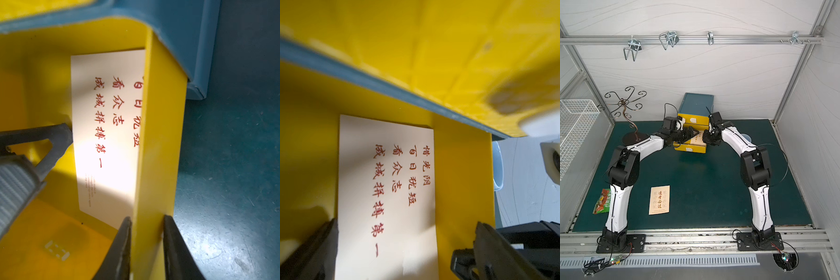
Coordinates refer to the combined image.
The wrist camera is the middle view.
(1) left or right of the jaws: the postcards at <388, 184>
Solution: left
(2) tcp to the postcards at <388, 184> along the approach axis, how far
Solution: 3.4 centimeters
